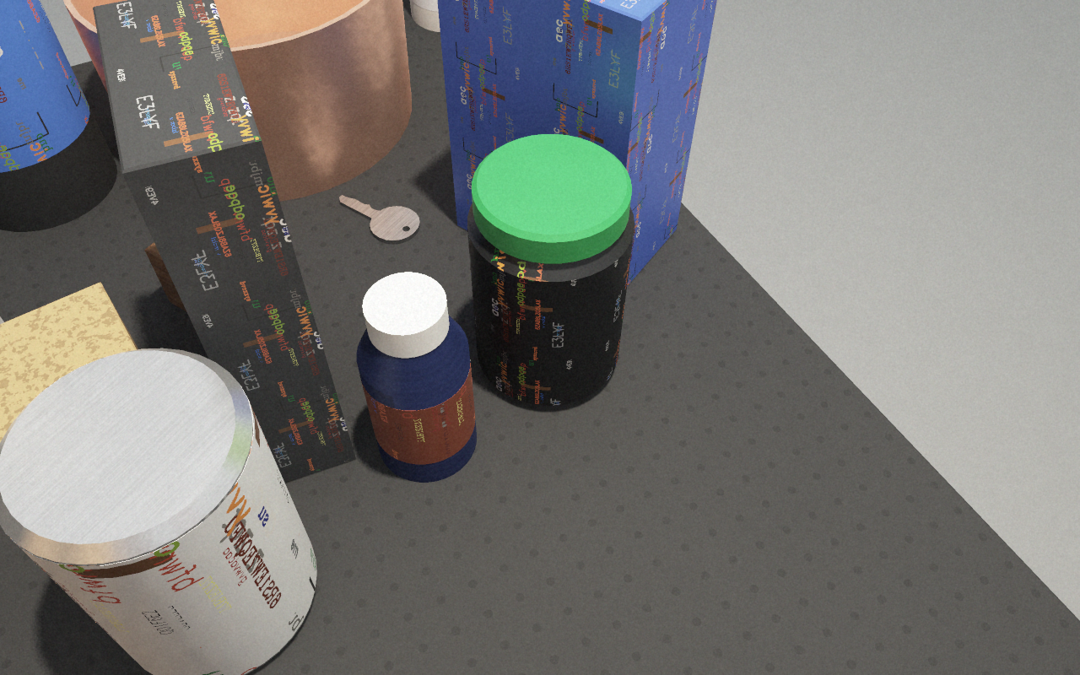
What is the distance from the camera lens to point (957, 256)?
144.1 centimetres

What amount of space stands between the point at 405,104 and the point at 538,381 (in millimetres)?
219

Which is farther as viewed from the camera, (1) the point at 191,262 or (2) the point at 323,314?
(2) the point at 323,314

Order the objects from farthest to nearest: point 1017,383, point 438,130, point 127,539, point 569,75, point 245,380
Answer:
point 1017,383
point 438,130
point 569,75
point 245,380
point 127,539

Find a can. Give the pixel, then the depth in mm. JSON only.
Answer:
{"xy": [160, 511], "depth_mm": 242}

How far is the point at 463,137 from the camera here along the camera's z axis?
1.372 ft

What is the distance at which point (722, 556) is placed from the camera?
0.35 metres

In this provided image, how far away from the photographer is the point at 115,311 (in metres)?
0.37

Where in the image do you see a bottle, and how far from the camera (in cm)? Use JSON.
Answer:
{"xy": [417, 379], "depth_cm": 32.1}

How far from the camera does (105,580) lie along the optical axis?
24.5 cm

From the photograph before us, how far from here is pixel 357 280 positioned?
1.461ft

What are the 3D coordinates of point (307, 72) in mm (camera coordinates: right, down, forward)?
(-113, -129, 429)

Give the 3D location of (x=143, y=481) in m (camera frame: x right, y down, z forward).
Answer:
(-0.112, 0.040, 0.248)

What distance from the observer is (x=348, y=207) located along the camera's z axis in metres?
0.48

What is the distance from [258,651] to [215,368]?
0.11 meters

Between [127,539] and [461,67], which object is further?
[461,67]

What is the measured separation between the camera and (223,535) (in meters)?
0.26

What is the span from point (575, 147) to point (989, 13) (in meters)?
1.93

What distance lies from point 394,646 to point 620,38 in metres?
0.24
